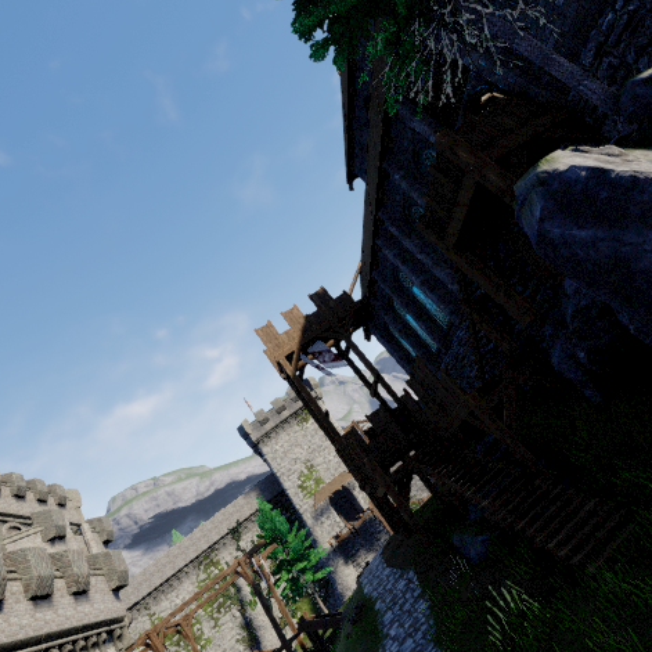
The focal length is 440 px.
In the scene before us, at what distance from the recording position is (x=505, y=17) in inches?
398

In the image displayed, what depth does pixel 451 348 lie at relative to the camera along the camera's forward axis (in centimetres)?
2219

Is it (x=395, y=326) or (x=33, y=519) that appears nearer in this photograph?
(x=395, y=326)

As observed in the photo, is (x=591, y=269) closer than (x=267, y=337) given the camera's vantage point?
Yes

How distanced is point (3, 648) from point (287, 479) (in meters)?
41.7

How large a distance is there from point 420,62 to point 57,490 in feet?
150

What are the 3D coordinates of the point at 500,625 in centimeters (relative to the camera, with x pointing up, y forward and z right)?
(-708, 1136, 419)

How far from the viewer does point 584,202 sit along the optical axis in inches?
215

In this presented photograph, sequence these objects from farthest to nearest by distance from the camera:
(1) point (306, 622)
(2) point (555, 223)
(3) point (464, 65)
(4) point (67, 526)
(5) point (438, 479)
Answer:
1. (4) point (67, 526)
2. (1) point (306, 622)
3. (5) point (438, 479)
4. (3) point (464, 65)
5. (2) point (555, 223)

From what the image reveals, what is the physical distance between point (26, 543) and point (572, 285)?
33.8 metres

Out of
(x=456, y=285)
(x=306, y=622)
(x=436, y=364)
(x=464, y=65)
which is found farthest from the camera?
(x=306, y=622)

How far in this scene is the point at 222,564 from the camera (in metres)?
54.9

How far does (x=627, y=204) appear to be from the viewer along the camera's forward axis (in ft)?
16.5

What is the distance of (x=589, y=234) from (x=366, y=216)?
64.8 feet

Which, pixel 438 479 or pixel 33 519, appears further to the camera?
pixel 33 519

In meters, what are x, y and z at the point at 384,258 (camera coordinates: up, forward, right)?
(3.70, 23.33, 3.11)

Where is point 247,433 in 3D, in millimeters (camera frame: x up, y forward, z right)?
(-13370, 57736, -9974)

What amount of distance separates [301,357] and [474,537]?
14.7m

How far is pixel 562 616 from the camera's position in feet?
31.3

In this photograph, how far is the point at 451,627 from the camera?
1245 cm

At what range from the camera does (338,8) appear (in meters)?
8.40

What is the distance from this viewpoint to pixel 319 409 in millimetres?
24551

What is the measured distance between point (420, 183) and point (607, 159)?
11.9 m
